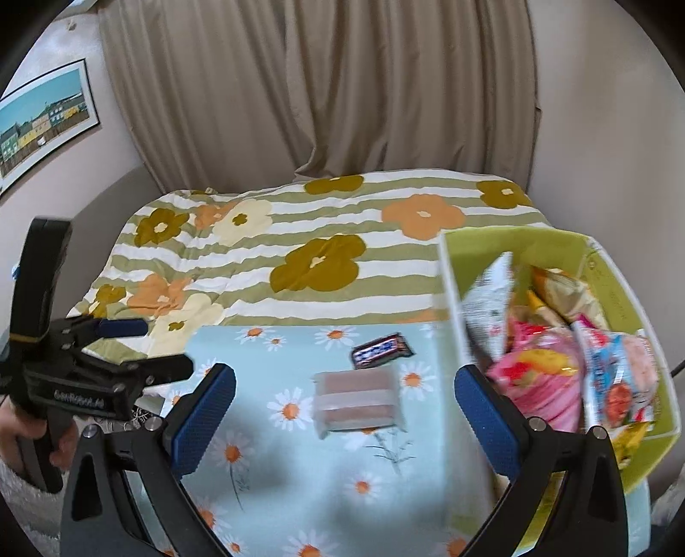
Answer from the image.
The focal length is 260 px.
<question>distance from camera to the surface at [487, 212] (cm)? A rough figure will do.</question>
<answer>82 cm.</answer>
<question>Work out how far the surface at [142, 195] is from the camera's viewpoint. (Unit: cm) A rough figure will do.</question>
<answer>113 cm.</answer>
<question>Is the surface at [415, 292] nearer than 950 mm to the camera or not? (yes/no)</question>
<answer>Yes.</answer>
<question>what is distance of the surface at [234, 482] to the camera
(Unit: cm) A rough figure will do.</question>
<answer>23 cm.</answer>
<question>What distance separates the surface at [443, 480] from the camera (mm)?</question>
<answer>207 mm.</answer>
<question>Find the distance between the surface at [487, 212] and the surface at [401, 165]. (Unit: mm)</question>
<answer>588 mm.</answer>
